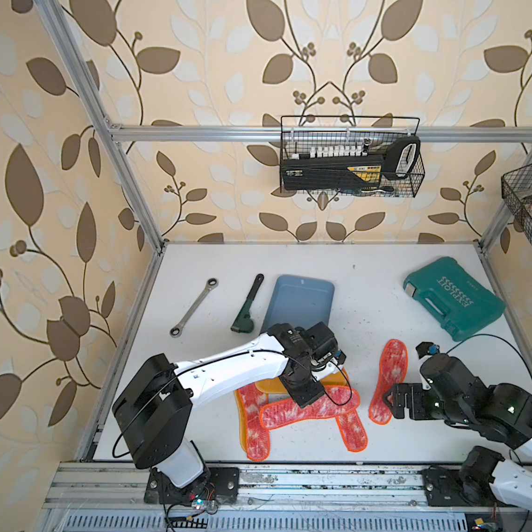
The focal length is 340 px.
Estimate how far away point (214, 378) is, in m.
0.482
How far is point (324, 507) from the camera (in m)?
0.732
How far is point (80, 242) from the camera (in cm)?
84.5
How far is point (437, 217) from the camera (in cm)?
117.5
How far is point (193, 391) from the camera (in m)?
0.453
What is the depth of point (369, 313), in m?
1.052
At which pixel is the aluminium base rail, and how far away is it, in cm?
(274, 498), 74.3 cm
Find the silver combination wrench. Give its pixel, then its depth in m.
(176, 332), 1.002 m
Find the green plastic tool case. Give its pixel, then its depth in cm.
(465, 308), 99.9 cm
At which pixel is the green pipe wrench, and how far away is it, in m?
(244, 323), 1.011 m
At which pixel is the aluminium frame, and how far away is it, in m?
(151, 235), 1.206 m
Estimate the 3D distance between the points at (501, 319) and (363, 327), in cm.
40.9
